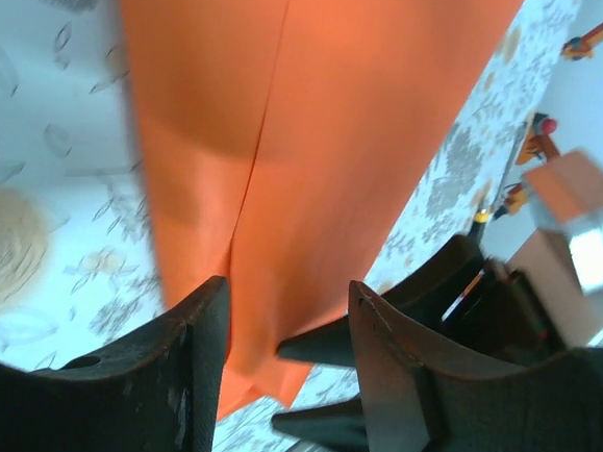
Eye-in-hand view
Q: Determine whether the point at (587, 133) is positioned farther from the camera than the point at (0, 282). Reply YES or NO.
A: YES.
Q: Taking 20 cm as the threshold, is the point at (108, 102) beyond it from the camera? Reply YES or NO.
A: NO.
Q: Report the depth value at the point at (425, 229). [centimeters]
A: 45.8 cm.
